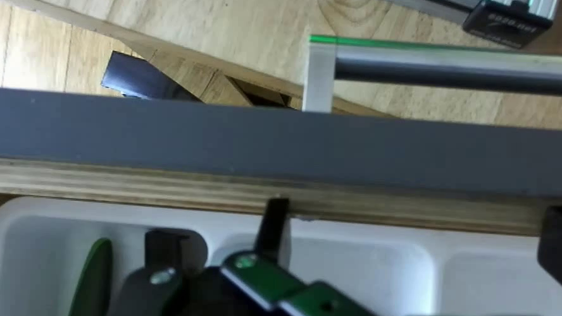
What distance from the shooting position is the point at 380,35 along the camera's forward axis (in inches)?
10.97

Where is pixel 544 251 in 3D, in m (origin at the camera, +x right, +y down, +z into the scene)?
(0.091, 0.032, 0.151)

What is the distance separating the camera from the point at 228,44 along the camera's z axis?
28.4 centimetres

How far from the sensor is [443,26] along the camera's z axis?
27.5 centimetres

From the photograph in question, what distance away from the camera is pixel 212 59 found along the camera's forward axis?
0.957ft

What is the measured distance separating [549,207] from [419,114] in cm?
13.6

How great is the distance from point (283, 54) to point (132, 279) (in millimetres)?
195

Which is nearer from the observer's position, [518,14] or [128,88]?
[518,14]

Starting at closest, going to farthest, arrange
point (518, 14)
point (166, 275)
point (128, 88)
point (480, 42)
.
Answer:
point (166, 275) < point (518, 14) < point (480, 42) < point (128, 88)

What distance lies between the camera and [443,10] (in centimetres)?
26.5

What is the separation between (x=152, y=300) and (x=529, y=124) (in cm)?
25.3

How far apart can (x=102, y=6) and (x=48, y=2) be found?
0.107 ft

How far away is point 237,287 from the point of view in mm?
108

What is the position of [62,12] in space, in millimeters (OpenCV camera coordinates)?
(-133, -89, 302)

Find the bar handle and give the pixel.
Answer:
(519, 74)

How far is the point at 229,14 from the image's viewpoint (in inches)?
11.22

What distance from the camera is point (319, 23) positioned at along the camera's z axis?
0.280 meters

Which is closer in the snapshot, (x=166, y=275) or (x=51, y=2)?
(x=166, y=275)
